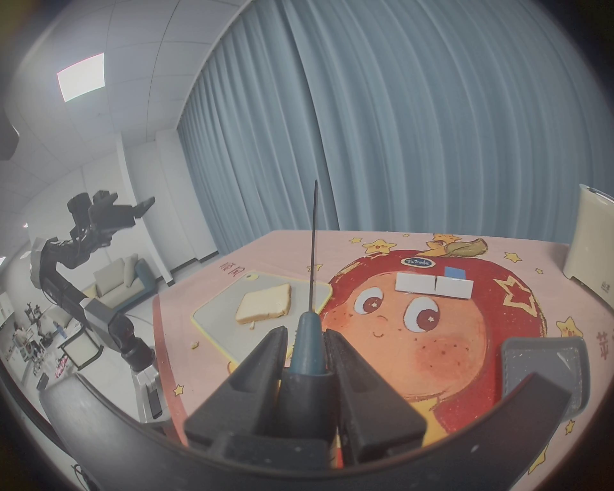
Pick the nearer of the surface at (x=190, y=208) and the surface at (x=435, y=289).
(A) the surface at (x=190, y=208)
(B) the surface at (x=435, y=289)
B
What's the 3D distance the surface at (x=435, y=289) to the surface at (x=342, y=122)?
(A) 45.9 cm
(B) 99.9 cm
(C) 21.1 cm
B
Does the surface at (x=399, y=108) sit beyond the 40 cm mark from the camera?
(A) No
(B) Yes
B
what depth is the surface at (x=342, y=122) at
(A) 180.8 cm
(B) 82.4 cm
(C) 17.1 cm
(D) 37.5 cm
B
